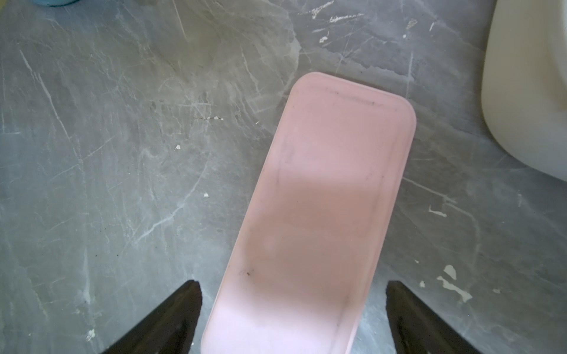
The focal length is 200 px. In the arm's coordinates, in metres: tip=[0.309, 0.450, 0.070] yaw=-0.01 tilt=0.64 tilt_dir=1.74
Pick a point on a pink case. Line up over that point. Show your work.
Pink case: pixel (292, 295)
Going straight down, the gripper lands at: (299, 260)
Offset right in the image: about -0.006 m
Offset up in the image: about -0.025 m
Image right, in the arm's axes = (cos(yaw), sin(yaw)) = (cos(-0.01), sin(-0.01)) = (1.000, -0.010)
Image up, in the arm's axes = (-sin(yaw), cos(yaw)) = (0.010, 1.000)
Move = offset right * image right + offset up * image up = -0.006 * (1.000, -0.010) + (-0.025) * (0.010, 1.000) = (-0.006, -0.025) m
Goal = tip + move = (0.309, 0.450) + (-0.006, -0.025) = (0.303, 0.425) m
Length of the move = sqrt((-0.006)^2 + (-0.025)^2) = 0.026 m
Lined up already (within 0.02 m)? 0.026 >= 0.02, so no
